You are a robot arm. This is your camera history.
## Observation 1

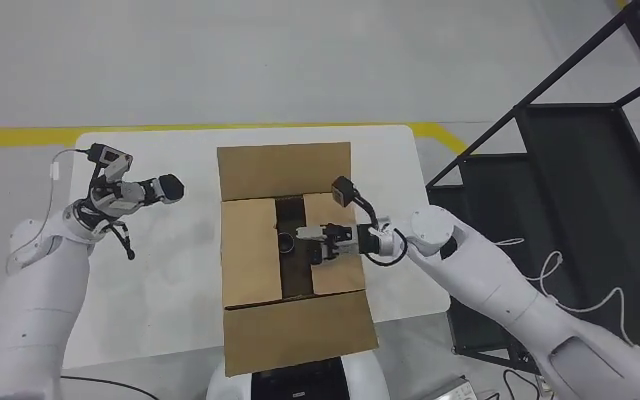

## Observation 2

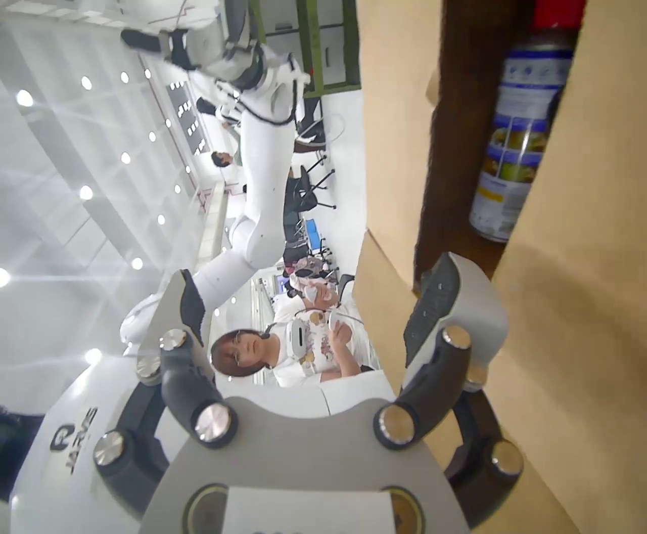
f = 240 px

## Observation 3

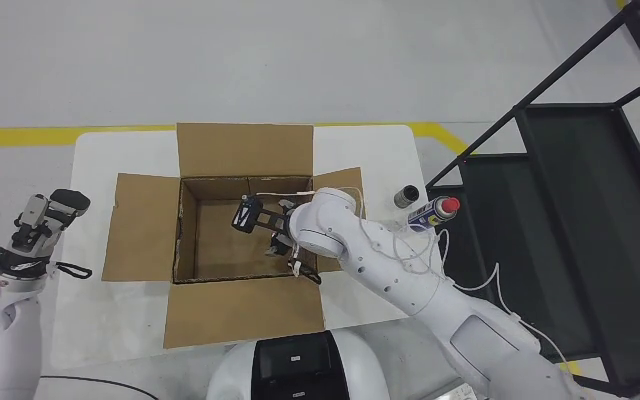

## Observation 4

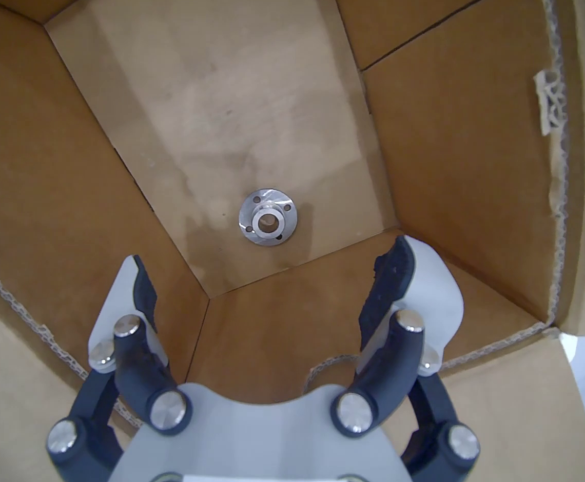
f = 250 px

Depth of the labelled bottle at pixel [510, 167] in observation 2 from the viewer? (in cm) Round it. 18 cm.
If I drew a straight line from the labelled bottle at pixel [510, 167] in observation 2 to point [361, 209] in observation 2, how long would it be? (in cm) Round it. It comes to 232 cm.
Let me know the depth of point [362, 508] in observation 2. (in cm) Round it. About 4 cm from the camera.
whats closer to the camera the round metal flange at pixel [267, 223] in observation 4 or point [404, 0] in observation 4 Closer: point [404, 0] in observation 4
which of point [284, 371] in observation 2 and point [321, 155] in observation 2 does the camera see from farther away I think point [321, 155] in observation 2.
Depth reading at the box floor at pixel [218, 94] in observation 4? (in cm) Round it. The box floor at pixel [218, 94] in observation 4 sits about 20 cm away.
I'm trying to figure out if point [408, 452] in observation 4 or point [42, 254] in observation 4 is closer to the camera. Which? Point [408, 452] in observation 4 is nearer the lens.
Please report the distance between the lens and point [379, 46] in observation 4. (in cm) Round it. It's about 17 cm away.
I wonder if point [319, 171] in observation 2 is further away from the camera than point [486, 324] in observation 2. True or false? true
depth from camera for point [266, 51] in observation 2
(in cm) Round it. Close to 33 cm.
